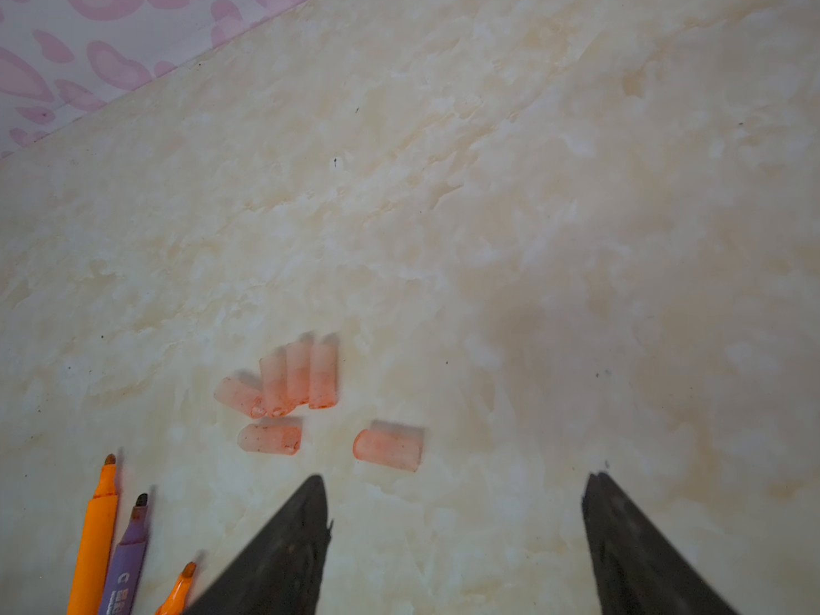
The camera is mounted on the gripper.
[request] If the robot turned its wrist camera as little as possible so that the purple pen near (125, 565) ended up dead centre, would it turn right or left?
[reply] left
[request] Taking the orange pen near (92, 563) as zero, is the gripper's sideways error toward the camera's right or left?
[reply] right
